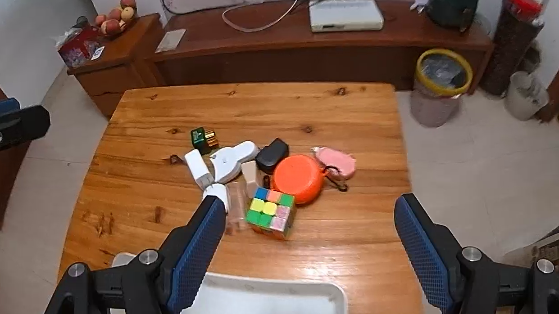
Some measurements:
The left gripper takes the yellow-rimmed bin at (443,74) and the right gripper takes the colour cube at (270,214), both held across their width. Which gripper is opened further, right arm or left arm? left arm
In standard image coordinates, is the x value of the yellow-rimmed bin at (443,74) greater than half the image width? yes
